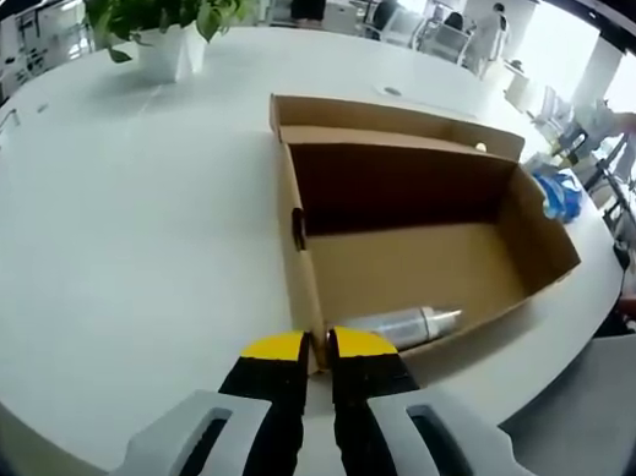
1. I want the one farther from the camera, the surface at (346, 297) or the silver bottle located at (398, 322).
The surface at (346, 297).
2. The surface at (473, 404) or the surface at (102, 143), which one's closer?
The surface at (473, 404).
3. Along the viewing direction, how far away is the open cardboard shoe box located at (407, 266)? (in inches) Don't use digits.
Nine inches.
